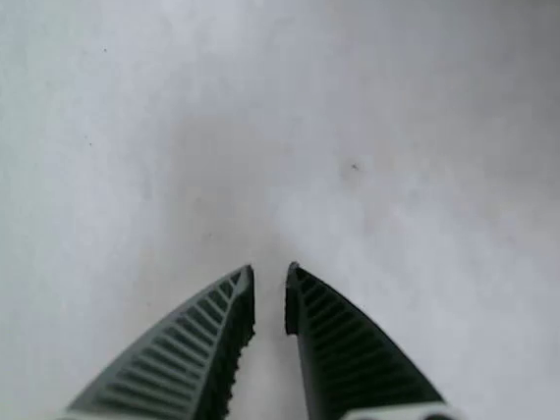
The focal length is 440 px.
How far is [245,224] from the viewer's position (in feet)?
0.492

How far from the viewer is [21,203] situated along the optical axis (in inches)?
7.99

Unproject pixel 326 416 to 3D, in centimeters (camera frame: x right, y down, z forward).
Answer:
(0.8, 3.7, 8.0)

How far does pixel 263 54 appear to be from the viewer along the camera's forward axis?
0.494ft

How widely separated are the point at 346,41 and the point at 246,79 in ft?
0.120

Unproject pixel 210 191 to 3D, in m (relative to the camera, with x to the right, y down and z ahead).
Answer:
(-0.025, -0.006, 0.157)

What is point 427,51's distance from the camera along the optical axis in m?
0.126

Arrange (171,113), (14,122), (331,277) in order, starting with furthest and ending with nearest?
(14,122), (171,113), (331,277)

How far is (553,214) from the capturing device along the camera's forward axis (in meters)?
0.110

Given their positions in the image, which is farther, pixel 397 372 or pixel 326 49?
pixel 326 49

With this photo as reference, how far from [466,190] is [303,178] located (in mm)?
48

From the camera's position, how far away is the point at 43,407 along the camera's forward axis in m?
0.189

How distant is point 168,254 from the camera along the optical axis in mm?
164

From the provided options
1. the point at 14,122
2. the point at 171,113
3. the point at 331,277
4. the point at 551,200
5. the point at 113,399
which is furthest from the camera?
the point at 14,122

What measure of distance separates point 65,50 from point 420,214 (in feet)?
0.550

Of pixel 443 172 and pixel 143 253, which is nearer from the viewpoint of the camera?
pixel 443 172

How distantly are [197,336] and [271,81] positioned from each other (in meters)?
0.088

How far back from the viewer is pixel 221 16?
159 mm

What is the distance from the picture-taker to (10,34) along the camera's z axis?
214mm

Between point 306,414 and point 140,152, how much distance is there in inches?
4.38

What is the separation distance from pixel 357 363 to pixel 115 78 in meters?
0.149

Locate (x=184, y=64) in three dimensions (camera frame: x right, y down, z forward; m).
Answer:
(-0.036, -0.055, 0.166)

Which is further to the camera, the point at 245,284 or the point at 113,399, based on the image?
the point at 245,284
